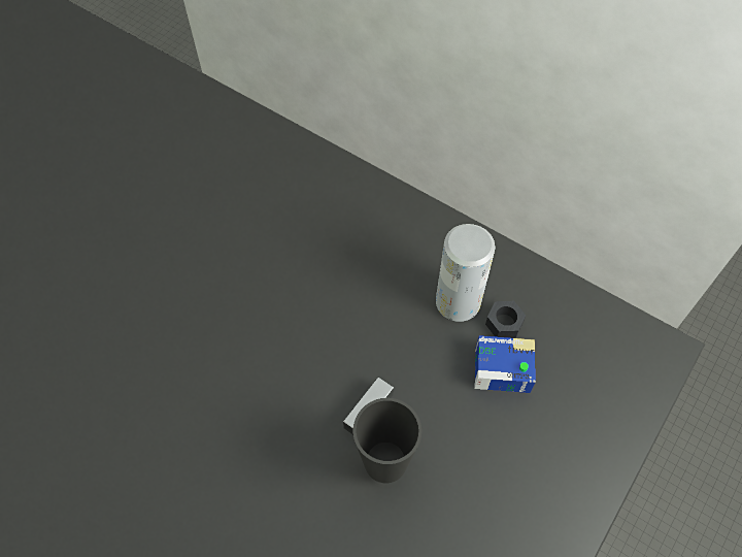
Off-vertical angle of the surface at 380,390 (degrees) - 89 deg
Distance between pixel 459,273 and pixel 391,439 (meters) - 0.191 meters
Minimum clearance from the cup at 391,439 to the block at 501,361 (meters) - 0.104 meters
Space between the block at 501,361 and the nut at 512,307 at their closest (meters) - 0.013 meters
